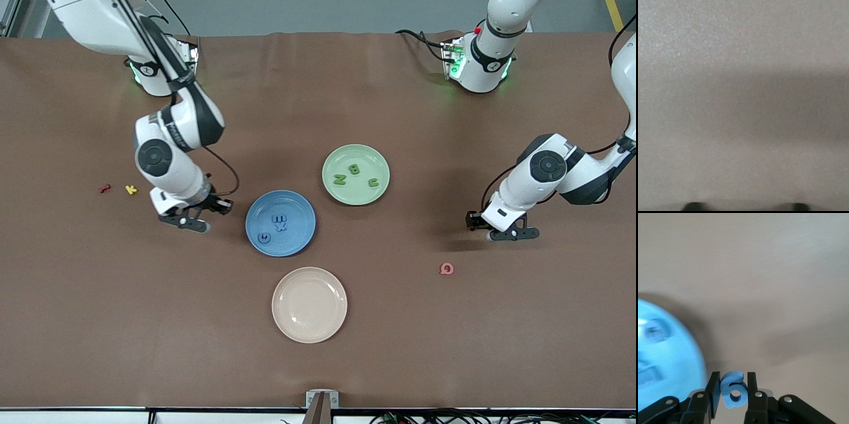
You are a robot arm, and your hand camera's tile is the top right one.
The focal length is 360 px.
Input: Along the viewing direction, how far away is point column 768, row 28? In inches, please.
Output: 5.7
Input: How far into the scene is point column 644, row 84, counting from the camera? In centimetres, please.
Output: 15.2
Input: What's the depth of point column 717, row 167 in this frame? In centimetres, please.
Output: 15.4
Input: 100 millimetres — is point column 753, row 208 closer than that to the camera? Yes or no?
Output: No.
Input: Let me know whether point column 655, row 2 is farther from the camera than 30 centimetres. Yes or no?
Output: No.
